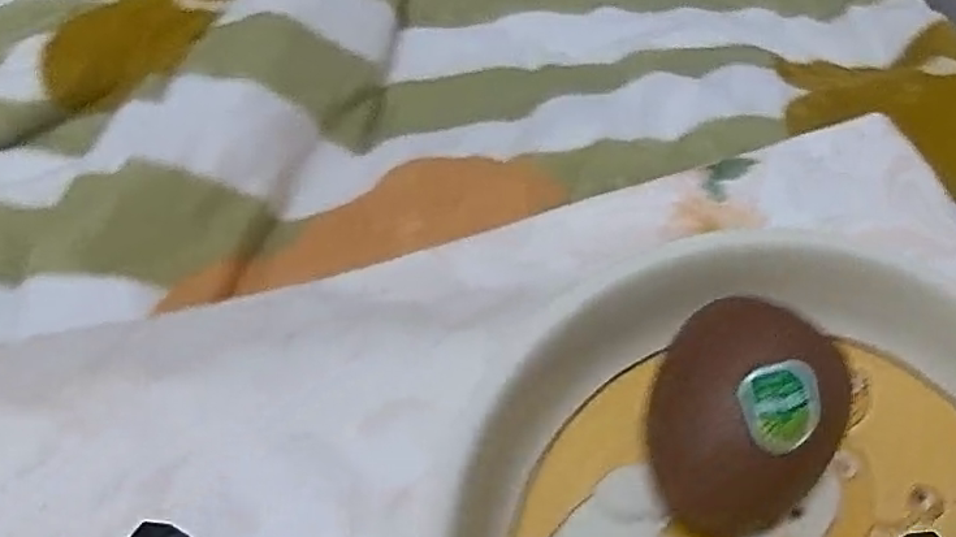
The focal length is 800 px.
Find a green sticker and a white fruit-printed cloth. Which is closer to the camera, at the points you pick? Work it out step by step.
Green sticker: at (751, 414), depth ≈ 18.3 cm
White fruit-printed cloth: at (237, 524), depth ≈ 20.6 cm
Depths: 18.3 < 20.6
Closer to the camera: green sticker
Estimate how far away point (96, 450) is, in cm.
21.4
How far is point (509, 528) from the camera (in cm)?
20.2
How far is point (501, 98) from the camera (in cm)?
55.5
